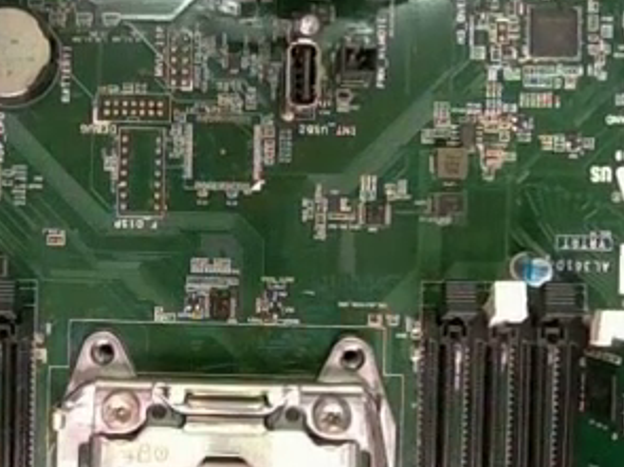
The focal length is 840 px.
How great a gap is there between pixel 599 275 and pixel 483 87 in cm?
5.0

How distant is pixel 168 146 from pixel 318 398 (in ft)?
0.21

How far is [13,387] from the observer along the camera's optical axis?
0.590 ft

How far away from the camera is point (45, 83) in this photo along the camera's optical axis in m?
0.18

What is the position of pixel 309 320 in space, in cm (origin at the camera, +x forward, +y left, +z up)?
(19.0, 0.1, -2.0)

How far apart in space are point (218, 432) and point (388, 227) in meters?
0.06

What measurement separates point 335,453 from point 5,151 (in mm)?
100

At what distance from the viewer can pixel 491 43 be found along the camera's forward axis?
0.642ft

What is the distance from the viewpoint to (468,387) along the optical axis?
0.624ft

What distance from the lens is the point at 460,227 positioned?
0.636 ft

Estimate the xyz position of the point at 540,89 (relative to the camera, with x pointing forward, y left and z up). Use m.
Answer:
(0.196, -0.051, 0.032)

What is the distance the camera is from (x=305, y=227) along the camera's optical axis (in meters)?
0.19

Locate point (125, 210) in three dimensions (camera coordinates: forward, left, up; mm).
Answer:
(186, 42, 5)

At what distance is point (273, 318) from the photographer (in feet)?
0.62

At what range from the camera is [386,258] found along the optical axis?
192mm

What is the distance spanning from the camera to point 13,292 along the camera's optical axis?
17.0 cm

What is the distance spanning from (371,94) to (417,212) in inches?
1.13
